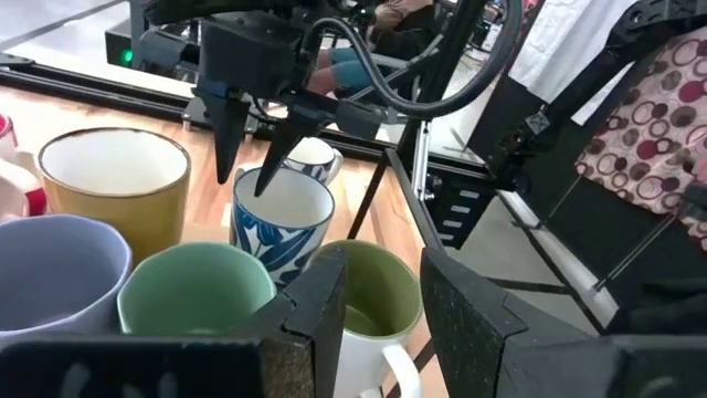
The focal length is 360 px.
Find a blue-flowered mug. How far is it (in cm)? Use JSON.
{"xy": [281, 220], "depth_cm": 29.6}
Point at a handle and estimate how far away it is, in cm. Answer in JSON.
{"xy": [396, 355], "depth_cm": 23.7}
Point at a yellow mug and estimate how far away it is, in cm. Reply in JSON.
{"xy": [114, 169], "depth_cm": 27.6}
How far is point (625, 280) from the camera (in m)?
2.032
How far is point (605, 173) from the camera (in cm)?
211.3
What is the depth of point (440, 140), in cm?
347.4
